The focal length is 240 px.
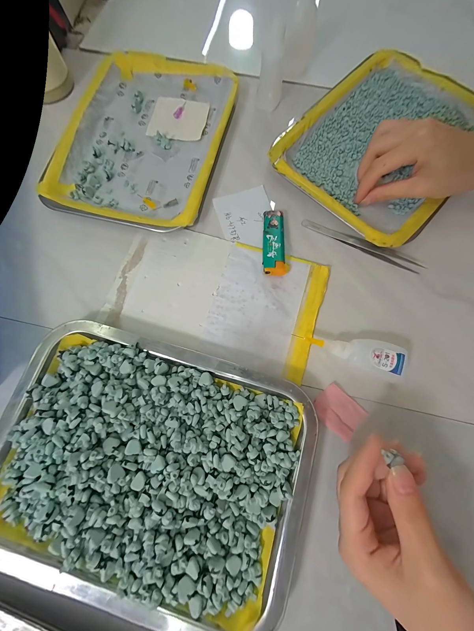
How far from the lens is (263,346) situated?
0.780 feet

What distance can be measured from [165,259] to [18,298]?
0.17m

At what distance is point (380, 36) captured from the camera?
500mm

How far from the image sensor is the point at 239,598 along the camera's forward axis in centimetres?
17.7

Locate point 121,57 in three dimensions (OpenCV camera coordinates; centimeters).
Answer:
(-15.9, -35.4, 32.6)

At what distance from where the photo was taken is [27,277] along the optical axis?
268mm

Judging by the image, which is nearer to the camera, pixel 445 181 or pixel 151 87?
pixel 445 181

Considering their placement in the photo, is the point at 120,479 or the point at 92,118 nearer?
the point at 120,479

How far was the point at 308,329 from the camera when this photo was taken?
241 mm

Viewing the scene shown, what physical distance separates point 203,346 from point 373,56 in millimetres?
438

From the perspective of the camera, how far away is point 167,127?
0.31 meters

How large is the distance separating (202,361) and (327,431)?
0.423ft

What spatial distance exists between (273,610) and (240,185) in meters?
0.39

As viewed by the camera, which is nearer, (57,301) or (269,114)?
(57,301)

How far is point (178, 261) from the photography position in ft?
0.86

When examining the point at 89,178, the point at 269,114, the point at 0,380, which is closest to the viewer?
the point at 0,380

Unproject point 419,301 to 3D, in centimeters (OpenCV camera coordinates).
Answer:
(19.4, -1.5, 25.3)

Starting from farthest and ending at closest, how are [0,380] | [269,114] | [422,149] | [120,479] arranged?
1. [269,114]
2. [0,380]
3. [422,149]
4. [120,479]

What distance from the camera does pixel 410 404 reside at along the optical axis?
8.90 inches

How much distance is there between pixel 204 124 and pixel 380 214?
0.25 meters

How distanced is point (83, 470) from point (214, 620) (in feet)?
0.47

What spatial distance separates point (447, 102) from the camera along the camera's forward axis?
1.011ft

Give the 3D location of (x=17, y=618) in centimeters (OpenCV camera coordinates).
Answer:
(-15.9, 22.0, 17.3)
